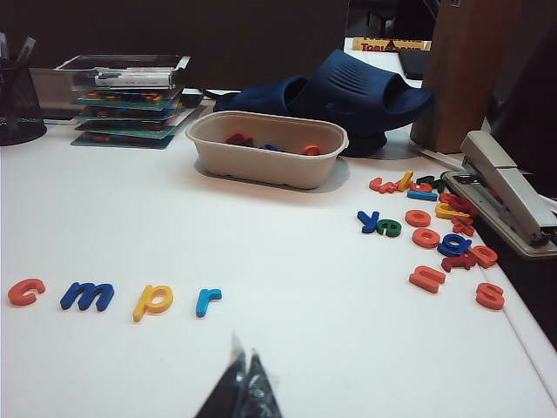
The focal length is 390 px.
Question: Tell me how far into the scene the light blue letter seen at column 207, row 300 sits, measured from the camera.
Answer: 30 cm

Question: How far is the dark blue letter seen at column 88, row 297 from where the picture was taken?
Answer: 30 cm

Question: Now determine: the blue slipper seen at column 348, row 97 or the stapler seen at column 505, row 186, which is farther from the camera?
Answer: The blue slipper

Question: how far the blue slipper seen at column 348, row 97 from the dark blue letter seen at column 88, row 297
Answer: 36 cm

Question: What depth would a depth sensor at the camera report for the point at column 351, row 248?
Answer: 36 cm

